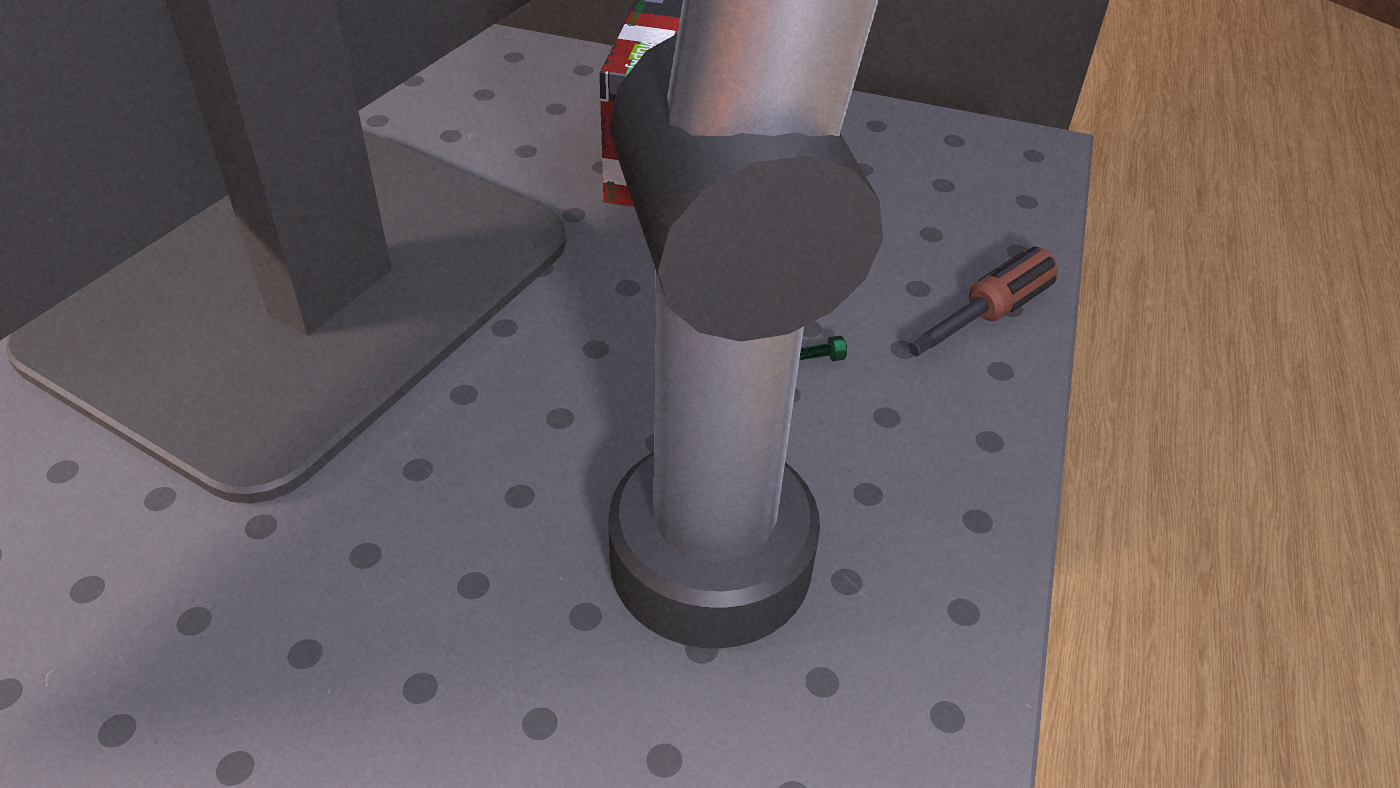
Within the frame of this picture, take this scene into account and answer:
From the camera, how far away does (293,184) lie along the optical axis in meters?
0.463

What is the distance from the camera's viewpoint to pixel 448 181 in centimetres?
59.1

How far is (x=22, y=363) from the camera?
49.0 centimetres

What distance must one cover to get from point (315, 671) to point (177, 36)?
0.238 metres

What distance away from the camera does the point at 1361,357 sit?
190.7 cm

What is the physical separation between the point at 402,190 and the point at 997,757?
1.300ft

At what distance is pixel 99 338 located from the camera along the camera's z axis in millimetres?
502

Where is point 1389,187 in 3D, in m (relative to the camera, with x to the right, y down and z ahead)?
(1.374, -0.412, 2.253)

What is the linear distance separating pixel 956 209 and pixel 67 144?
0.417 m

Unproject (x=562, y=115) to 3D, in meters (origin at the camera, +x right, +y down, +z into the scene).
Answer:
(-0.080, -0.162, 0.656)

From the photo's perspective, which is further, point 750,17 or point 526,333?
point 526,333

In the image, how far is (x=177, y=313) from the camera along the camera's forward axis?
0.515 metres

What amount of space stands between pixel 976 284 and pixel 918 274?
0.125 ft

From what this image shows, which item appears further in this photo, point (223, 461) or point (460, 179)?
point (460, 179)

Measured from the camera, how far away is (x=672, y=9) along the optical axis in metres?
0.587

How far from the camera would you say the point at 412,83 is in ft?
2.210

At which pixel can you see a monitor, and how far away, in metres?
(300, 188), 0.467 metres

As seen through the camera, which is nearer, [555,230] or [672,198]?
[672,198]
